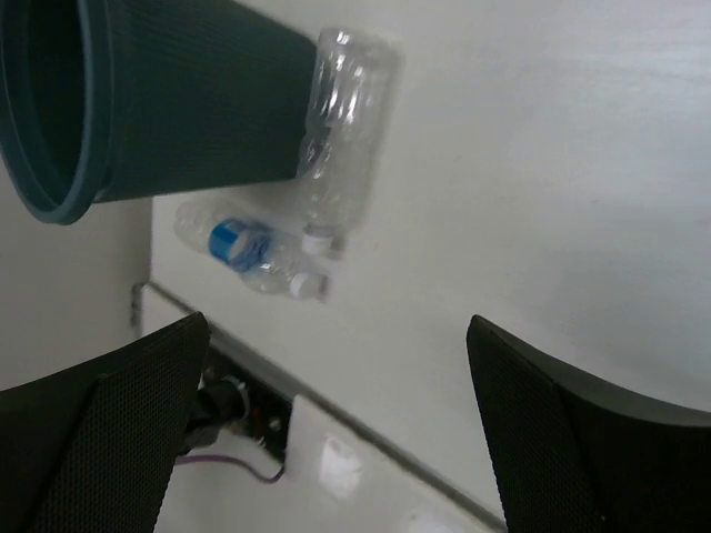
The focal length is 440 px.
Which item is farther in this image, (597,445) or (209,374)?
(209,374)

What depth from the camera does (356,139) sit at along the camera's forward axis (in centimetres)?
44.5

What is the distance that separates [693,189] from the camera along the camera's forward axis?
28.3 centimetres

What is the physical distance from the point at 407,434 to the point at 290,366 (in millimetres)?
180

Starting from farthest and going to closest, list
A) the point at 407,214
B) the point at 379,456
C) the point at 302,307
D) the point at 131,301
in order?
the point at 131,301 → the point at 302,307 → the point at 379,456 → the point at 407,214

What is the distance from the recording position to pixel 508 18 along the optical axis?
1.110 ft

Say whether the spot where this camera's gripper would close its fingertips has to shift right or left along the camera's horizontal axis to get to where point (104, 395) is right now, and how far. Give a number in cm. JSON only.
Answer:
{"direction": "left", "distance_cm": 4.4}

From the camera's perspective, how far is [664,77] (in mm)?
284

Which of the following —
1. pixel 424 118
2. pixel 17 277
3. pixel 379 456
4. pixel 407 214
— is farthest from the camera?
pixel 17 277

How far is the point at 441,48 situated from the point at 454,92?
1.61 inches

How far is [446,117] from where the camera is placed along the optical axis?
0.382 metres

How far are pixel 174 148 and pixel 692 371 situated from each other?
406 mm

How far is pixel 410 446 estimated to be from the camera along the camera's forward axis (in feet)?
1.514

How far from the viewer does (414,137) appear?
403 mm

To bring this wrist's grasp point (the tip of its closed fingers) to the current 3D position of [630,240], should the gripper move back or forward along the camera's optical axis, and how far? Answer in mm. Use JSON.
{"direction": "forward", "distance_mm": 160}

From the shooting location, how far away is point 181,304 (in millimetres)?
713

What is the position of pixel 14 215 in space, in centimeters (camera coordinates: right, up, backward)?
(-48.8, 8.2, -61.6)

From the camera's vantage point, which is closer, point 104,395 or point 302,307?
point 104,395

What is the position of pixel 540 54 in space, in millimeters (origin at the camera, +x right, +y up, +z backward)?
(141, 166, -328)

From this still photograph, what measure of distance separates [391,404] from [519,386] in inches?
15.14

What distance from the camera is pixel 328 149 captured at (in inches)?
18.49

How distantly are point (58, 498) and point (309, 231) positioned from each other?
0.384 m

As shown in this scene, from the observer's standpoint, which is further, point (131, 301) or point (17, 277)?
point (131, 301)

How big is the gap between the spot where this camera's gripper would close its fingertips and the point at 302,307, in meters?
0.388

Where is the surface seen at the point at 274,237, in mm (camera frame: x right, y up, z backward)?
(-100, 45, -537)

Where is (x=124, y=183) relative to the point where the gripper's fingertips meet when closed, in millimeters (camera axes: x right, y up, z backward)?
(-164, 83, -170)

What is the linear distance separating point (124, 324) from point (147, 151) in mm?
616
